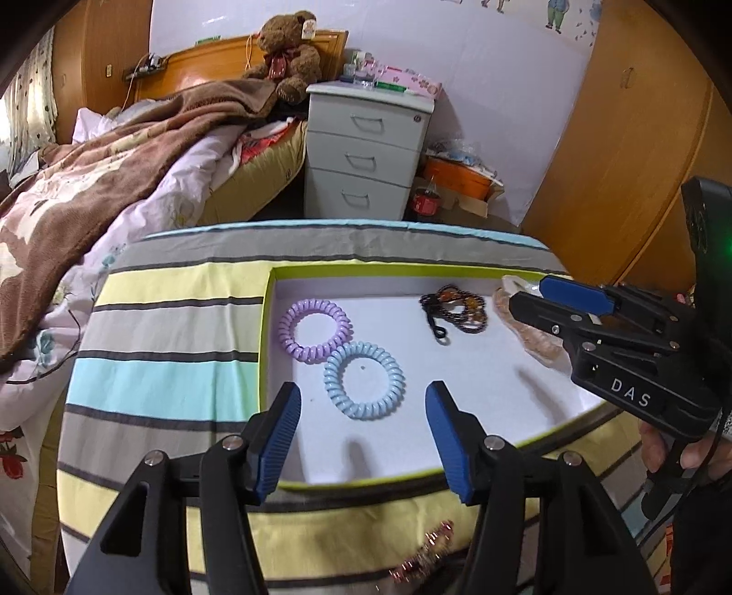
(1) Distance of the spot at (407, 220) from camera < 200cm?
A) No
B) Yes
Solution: B
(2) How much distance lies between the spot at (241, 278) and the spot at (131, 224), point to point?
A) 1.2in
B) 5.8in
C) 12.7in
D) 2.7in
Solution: C
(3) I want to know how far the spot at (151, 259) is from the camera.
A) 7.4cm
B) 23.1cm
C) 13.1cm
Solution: B
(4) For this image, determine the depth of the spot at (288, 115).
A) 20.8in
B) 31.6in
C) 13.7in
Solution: B
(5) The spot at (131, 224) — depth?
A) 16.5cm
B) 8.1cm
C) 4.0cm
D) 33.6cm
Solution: D
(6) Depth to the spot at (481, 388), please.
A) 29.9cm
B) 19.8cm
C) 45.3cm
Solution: B
